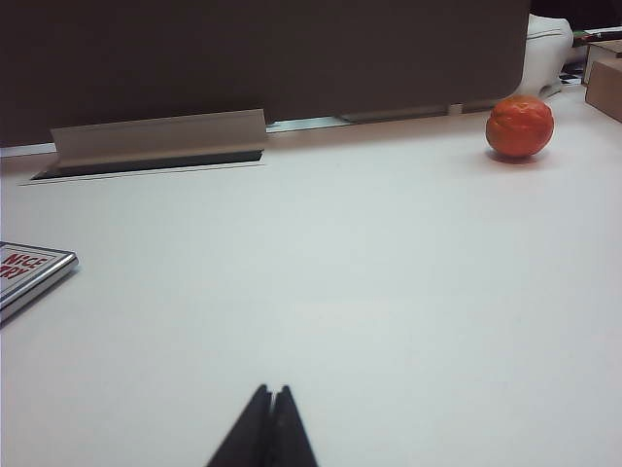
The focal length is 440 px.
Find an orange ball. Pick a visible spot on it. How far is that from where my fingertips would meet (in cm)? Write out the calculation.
Where the fingertips would meet: pixel (275, 404), depth ≈ 9.6 cm
Orange ball: pixel (519, 125), depth ≈ 52.7 cm
Forward = object depth − fingertip depth = 52.7 − 9.6 = 43.1 cm
Right of the fingertips ≈ 25.0 cm
Down from the fingertips ≈ -16.3 cm
Total distance = √(forward² + right² + down²) = √(43.1² + 25.0² + (-16.3)²) = 52.4 cm
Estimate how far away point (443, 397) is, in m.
0.270
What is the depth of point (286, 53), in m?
0.691
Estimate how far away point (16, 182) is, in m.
0.698
